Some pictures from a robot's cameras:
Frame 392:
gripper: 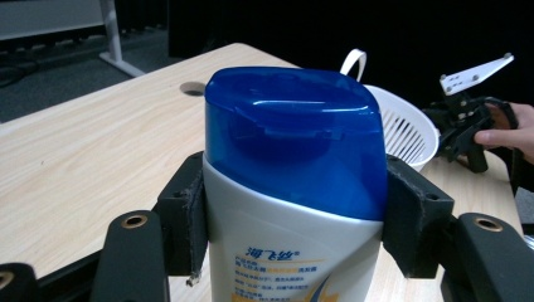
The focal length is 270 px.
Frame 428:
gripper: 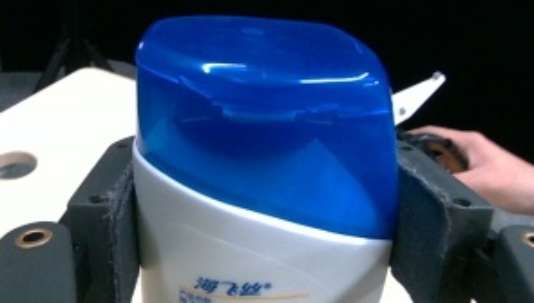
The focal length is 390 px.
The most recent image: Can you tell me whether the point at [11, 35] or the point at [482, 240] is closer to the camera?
It's the point at [482, 240].

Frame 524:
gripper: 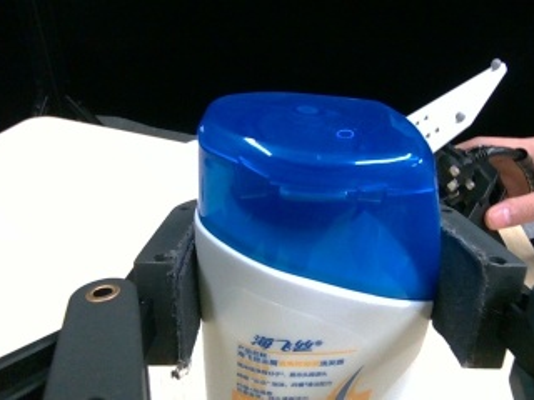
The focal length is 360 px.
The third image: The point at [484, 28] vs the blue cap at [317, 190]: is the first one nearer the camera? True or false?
False.

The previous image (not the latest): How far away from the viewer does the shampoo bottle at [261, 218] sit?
Around 71 mm.

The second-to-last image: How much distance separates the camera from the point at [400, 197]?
Close to 88 mm.

